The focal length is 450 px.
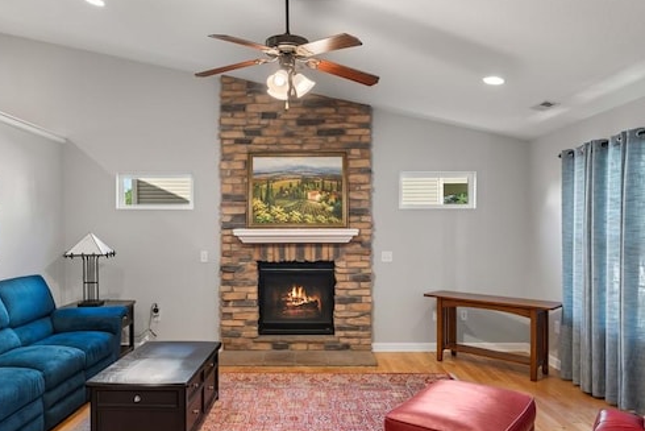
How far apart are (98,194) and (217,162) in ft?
4.79

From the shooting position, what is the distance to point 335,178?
5.27 meters

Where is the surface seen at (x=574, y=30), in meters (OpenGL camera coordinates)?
(1.48, 1.08, -2.80)

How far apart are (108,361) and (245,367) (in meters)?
1.34

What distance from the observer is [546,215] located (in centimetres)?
496

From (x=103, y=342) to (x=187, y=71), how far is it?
3157 millimetres

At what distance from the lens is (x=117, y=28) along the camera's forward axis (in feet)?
13.8

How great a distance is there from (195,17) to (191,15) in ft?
0.14

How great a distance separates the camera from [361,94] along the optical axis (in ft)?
16.1

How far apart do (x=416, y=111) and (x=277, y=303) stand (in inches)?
106

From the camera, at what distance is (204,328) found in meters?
5.15

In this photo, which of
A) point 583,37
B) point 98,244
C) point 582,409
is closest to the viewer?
point 583,37

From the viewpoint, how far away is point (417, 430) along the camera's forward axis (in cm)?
226

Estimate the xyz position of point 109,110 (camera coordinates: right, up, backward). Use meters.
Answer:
(-2.49, 1.23, -5.20)

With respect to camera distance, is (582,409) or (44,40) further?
(44,40)

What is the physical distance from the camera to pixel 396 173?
5.35 meters

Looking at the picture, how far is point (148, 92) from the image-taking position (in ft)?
17.2

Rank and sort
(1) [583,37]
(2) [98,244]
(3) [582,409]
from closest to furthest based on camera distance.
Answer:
1. (1) [583,37]
2. (3) [582,409]
3. (2) [98,244]

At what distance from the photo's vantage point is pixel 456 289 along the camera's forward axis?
5.31m

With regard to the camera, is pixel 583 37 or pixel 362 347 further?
pixel 362 347

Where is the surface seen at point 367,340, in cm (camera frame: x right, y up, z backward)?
(52, -146, -519)

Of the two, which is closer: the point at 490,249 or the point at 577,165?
the point at 577,165

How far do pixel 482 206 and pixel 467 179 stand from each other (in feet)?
1.16
